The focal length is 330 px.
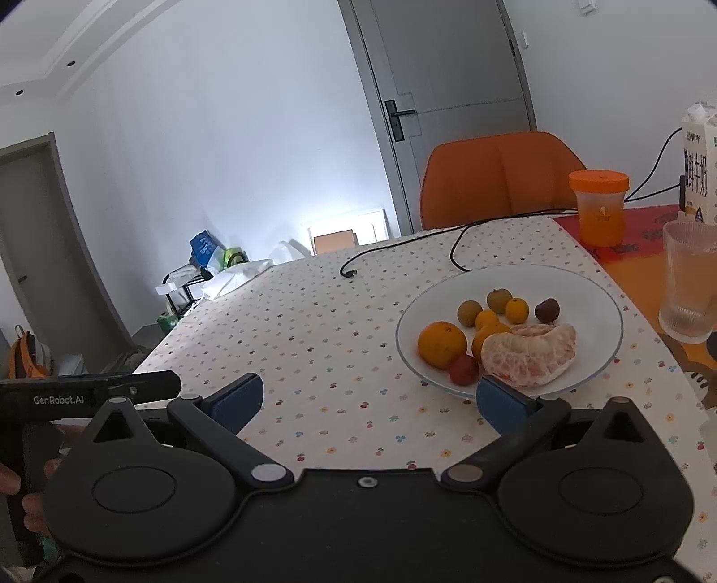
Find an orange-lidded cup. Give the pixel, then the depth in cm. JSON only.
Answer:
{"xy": [599, 206], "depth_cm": 39.7}

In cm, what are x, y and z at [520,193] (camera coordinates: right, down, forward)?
(40.1, -27.0, 79.3)

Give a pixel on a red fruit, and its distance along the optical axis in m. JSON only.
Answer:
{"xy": [464, 369], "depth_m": 0.256}

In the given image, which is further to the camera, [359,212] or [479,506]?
[359,212]

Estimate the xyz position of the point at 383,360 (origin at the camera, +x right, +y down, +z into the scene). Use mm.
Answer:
(16, 65, 337)

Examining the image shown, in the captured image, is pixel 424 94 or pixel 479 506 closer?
pixel 479 506

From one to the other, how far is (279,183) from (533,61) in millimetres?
1588

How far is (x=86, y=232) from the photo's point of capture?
2.132 meters

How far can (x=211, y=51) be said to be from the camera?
148.1 cm

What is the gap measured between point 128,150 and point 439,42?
2.182 m

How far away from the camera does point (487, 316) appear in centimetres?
30.8

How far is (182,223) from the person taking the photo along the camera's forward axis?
2.040 m

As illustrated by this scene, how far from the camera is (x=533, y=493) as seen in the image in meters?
0.047

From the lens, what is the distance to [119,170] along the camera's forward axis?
187.2 cm

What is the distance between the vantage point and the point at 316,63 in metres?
1.514

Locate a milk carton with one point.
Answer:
[699, 162]

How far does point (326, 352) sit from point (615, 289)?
351mm

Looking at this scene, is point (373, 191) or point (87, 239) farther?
point (87, 239)

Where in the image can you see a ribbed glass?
[688,280]

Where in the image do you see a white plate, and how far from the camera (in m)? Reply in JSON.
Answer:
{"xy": [596, 292], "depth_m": 0.271}

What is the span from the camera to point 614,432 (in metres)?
0.067

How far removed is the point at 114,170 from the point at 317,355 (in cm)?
261.3
